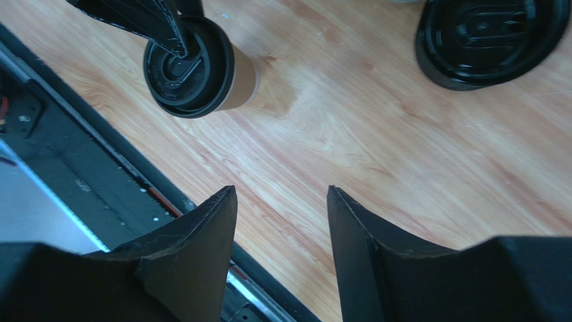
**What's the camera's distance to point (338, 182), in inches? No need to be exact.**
About 13 in.

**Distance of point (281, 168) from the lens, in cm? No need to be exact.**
About 34 cm.

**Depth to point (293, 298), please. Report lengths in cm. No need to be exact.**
About 36 cm.

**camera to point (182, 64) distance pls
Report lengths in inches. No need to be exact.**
About 9 in.

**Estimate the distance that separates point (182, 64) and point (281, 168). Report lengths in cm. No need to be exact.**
About 16 cm.

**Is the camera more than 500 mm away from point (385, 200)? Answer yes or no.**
No.

